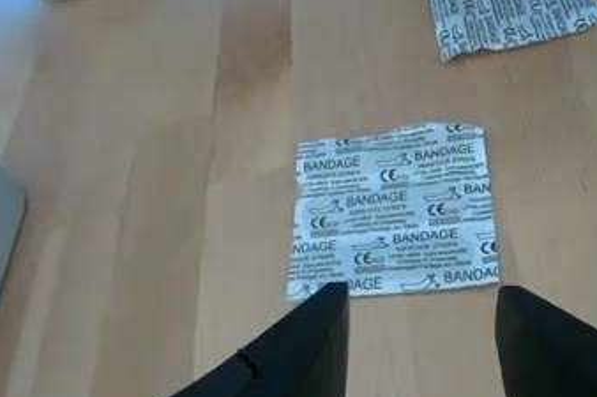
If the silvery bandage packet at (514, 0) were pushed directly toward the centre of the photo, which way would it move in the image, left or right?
left
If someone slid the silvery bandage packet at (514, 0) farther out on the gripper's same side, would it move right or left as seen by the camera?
right
